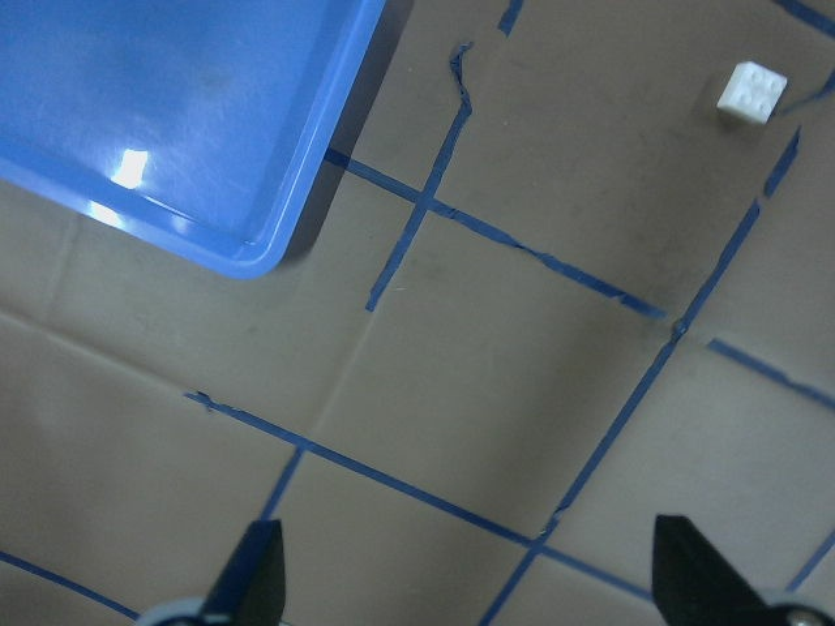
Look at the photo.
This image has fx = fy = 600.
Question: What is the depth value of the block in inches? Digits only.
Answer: 16.9

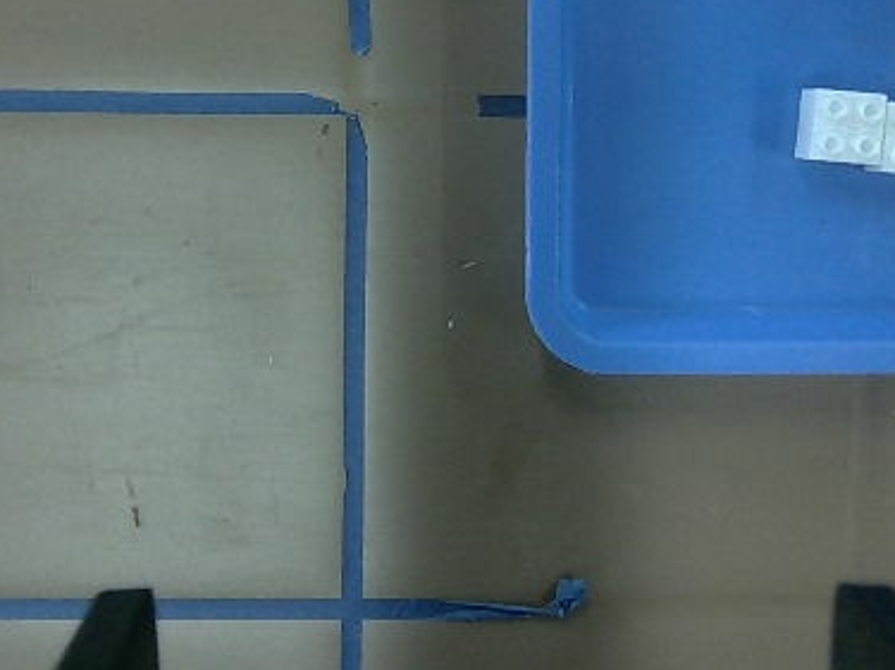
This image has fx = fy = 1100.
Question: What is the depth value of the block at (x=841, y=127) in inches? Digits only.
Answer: 19.5

